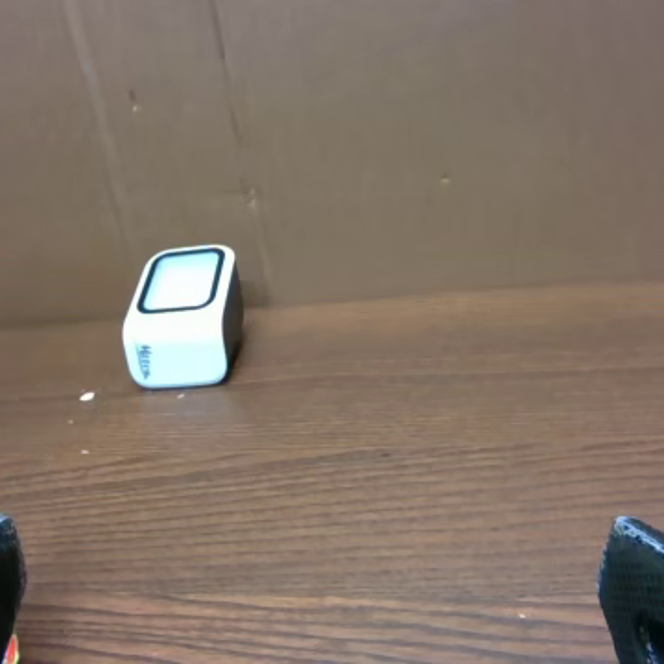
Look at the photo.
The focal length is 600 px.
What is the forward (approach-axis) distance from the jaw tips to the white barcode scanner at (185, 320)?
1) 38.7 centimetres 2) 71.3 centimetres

1

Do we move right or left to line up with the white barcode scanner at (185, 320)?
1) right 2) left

2

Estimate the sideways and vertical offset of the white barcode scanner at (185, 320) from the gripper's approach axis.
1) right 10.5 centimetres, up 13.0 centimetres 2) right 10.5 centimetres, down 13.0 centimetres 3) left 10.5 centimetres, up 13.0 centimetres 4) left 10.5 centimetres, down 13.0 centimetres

4

